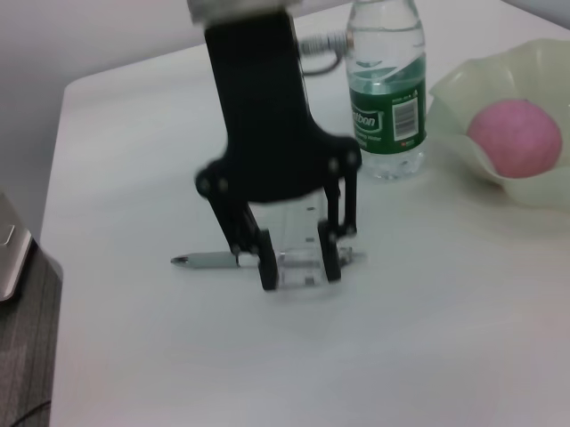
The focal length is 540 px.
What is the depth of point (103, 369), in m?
0.349
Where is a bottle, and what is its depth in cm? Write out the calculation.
Pixel: (386, 53)
Opposite edges: (350, 89), (425, 89)
Apparent span = 425 − 350 = 75 px
Real span ≈ 5.6 cm
Depth = focal length × real span / apparent span = 540 × 5.6 / 75 = 40.3 cm
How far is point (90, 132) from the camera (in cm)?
63.1
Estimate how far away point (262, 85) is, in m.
0.257
